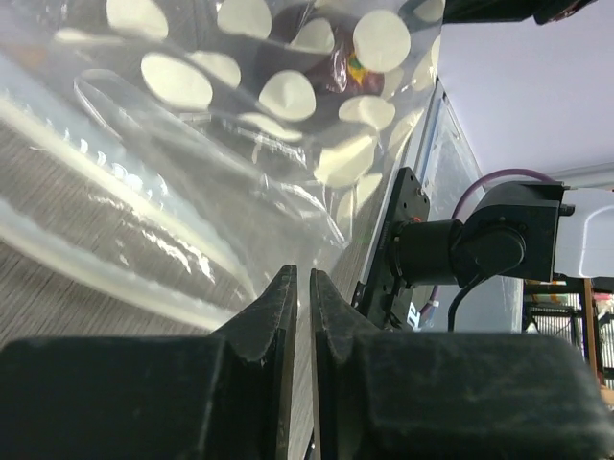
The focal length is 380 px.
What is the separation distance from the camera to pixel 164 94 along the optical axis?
0.20m

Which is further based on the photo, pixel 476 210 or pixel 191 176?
pixel 476 210

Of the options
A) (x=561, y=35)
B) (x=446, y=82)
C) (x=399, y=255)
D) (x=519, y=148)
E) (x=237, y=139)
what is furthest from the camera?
(x=519, y=148)

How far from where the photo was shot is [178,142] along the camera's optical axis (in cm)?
20.8

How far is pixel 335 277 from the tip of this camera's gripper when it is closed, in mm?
166

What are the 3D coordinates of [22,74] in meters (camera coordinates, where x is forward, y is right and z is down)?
(0.156, -0.119, -0.066)

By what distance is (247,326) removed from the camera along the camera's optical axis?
0.284 feet

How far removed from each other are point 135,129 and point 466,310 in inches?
19.72

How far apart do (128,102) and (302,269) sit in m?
0.16

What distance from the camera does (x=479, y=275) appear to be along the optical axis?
309 millimetres

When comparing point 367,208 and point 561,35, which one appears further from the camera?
point 561,35

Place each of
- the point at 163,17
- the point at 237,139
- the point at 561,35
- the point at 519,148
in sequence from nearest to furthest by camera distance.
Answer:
1. the point at 163,17
2. the point at 237,139
3. the point at 561,35
4. the point at 519,148

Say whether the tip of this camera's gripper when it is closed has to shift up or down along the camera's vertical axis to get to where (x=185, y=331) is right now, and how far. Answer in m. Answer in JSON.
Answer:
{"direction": "down", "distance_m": 0.037}

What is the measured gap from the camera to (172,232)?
20.1 cm

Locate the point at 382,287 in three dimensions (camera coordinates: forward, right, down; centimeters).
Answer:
(35.2, 7.0, 5.3)

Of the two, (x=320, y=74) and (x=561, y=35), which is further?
(x=561, y=35)

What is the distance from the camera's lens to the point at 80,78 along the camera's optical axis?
0.17 m

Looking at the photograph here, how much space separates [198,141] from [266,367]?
179mm

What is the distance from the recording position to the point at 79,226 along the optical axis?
0.550 feet

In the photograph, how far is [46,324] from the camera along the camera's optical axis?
0.508 feet

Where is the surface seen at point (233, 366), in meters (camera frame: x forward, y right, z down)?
(0.043, -0.008, 0.016)

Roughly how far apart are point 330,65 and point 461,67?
397 mm

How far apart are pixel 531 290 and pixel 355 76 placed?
328.3 centimetres

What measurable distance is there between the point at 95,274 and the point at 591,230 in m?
0.32

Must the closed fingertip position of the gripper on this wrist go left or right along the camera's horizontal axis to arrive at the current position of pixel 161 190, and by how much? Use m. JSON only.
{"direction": "left", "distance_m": 0.075}

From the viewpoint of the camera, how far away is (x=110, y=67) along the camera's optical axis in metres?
0.18

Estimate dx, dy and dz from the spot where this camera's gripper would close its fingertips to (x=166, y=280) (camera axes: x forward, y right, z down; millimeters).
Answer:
(48, -72, 9)
